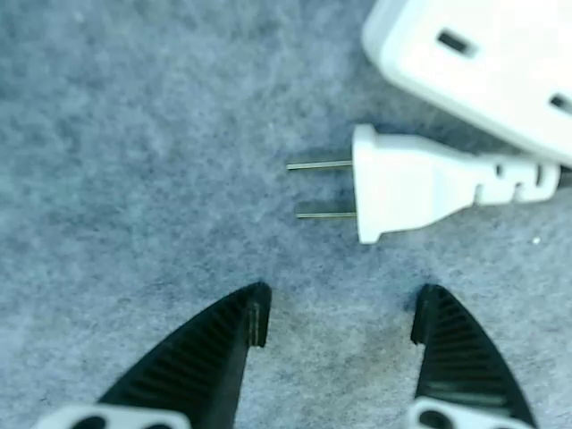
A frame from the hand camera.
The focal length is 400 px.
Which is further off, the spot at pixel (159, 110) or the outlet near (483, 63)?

the spot at pixel (159, 110)

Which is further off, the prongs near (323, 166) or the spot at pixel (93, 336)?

the spot at pixel (93, 336)

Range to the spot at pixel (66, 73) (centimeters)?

8.7 centimeters

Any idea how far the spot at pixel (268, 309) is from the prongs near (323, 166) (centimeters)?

4.7 centimeters

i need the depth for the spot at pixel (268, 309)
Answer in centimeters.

11.8 centimeters

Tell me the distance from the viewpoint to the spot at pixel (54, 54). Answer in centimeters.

8.5 centimeters

